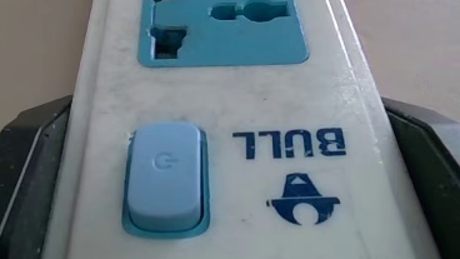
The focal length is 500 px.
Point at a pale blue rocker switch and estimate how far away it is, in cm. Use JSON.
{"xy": [165, 178], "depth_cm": 7.3}
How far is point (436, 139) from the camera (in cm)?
7.5
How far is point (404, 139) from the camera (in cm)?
8.2
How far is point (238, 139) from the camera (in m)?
0.080
